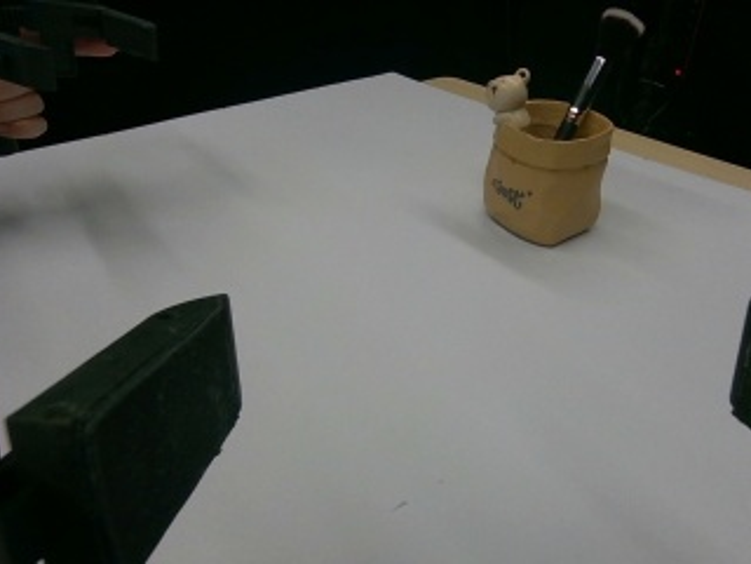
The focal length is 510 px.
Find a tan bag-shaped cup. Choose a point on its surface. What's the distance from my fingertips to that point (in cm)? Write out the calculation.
Where the fingertips would meet: at (480, 311), depth ~ 11.2 cm
Tan bag-shaped cup: at (543, 170), depth ~ 32.1 cm
Ahead = object depth - fingertip depth = 32.1 - 11.2 = 20.9 cm
Right of the fingertips ~ 5.6 cm
Down from the fingertips ~ -7.6 cm
Distance = sqrt(ahead**2 + right**2 + down**2) = sqrt(20.9**2 + 5.6**2 + (-7.6)**2) = 22.9 cm
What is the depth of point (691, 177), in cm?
43.8
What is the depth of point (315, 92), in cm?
64.2
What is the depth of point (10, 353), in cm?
27.4
